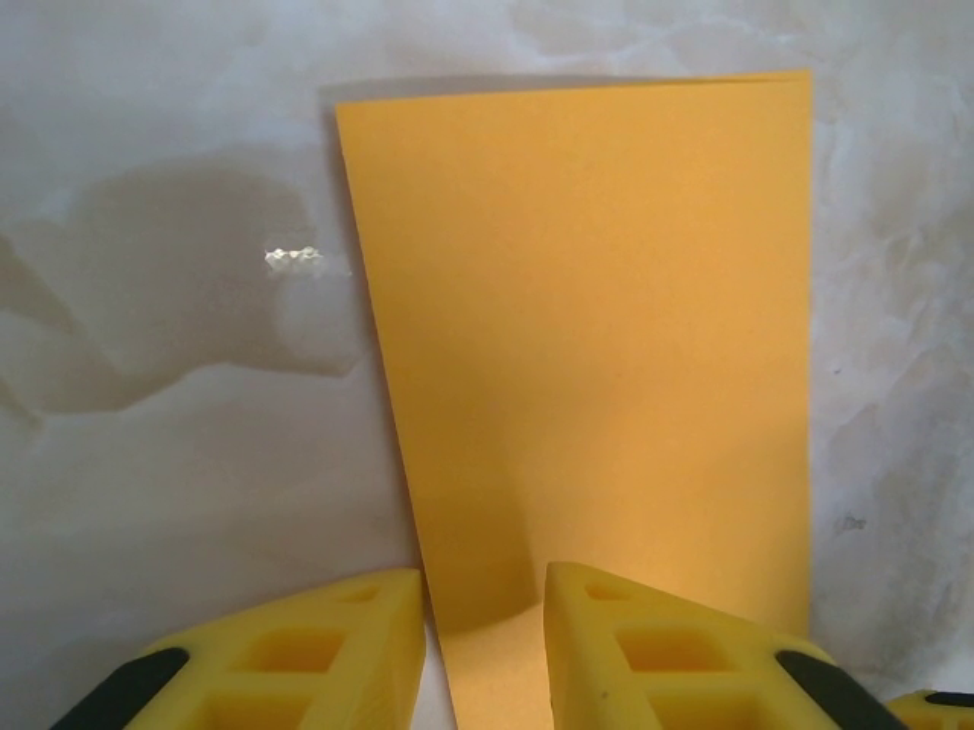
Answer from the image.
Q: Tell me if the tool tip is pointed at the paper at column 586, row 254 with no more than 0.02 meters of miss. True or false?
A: False
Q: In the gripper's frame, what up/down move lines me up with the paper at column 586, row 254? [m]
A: up 0.046
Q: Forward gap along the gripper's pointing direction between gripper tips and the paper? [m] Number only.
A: 0.025
